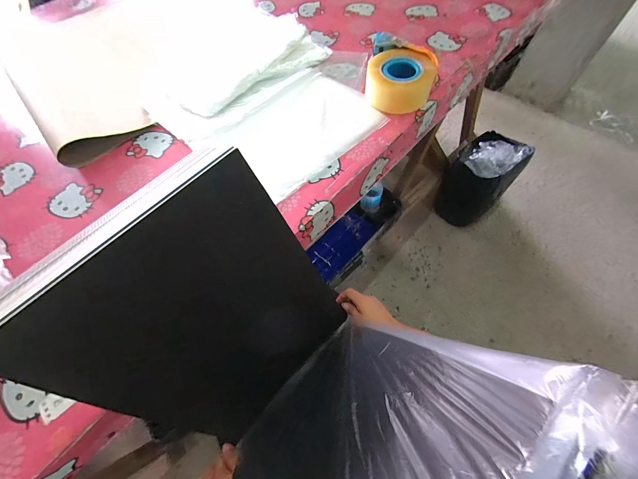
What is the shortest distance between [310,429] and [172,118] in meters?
0.602

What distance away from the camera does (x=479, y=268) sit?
4.087 ft

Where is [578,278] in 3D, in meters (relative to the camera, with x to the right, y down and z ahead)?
(1.076, 0.161, 1.141)

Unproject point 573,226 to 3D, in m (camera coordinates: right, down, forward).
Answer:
(1.202, -0.062, 1.300)

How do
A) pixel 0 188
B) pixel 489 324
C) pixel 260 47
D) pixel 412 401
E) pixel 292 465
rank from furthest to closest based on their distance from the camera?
pixel 489 324, pixel 260 47, pixel 0 188, pixel 292 465, pixel 412 401

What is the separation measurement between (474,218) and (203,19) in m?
1.266

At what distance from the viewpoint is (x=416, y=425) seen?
197 millimetres

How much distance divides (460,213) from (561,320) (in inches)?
22.63

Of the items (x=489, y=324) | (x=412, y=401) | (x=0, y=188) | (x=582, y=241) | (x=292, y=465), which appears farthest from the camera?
(x=582, y=241)

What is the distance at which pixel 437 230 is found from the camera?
132.0cm

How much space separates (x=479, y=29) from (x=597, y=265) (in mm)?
1091

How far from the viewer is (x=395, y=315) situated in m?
1.171

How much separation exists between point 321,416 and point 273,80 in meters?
0.630

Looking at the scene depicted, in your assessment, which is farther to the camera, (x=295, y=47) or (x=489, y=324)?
(x=489, y=324)

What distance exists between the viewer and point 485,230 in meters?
1.268

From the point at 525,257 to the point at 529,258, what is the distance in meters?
0.016

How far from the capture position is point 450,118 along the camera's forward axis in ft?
5.148

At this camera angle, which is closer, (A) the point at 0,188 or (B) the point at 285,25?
(A) the point at 0,188

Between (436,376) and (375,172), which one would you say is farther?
(375,172)

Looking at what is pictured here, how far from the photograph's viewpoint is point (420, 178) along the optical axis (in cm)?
124.2

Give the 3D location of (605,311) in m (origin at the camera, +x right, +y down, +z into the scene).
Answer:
(1.131, 0.283, 1.085)

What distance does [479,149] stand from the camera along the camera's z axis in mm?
1114

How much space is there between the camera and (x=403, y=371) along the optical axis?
0.836 feet
